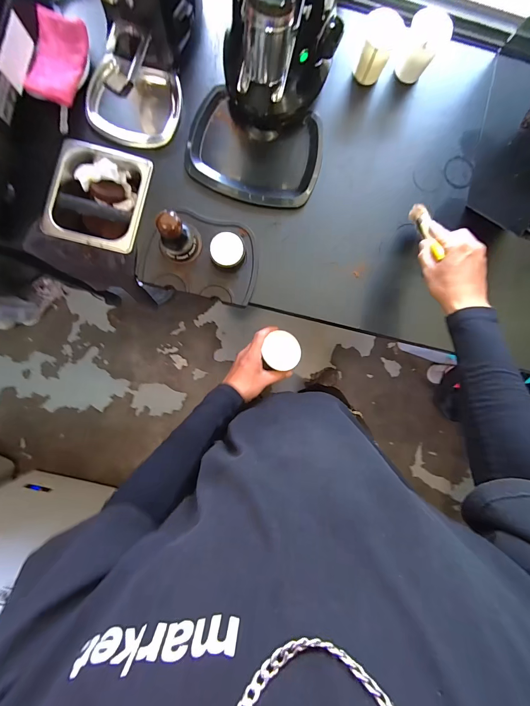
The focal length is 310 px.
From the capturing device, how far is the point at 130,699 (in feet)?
0.506

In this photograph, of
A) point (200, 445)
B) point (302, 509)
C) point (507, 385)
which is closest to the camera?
point (302, 509)

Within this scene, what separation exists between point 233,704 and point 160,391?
1.420 metres

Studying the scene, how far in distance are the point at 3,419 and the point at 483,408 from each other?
1773 mm

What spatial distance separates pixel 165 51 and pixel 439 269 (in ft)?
1.933

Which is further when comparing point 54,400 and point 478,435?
point 54,400

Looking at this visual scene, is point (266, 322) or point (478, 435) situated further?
point (266, 322)

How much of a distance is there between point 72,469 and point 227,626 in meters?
1.517

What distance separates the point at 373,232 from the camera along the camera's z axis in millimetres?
584

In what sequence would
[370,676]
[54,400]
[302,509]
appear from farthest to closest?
1. [54,400]
2. [302,509]
3. [370,676]

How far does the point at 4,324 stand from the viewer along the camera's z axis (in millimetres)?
1370

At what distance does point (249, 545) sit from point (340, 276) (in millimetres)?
491

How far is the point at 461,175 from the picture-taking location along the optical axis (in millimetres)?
600

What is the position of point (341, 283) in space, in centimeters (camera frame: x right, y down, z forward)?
(14.7, -13.4, 59.3)

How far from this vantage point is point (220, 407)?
1.704ft

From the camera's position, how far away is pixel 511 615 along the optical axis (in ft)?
0.590

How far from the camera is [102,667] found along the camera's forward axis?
17.2 centimetres

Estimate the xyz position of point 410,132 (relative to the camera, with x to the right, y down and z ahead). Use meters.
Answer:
(0.294, -0.448, 0.627)

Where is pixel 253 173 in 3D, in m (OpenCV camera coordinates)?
(-0.025, -0.376, 0.646)

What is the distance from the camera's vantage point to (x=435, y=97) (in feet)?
2.048

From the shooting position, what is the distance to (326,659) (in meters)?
0.151

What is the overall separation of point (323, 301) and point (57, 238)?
1.619 feet

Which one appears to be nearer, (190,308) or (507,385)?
(507,385)
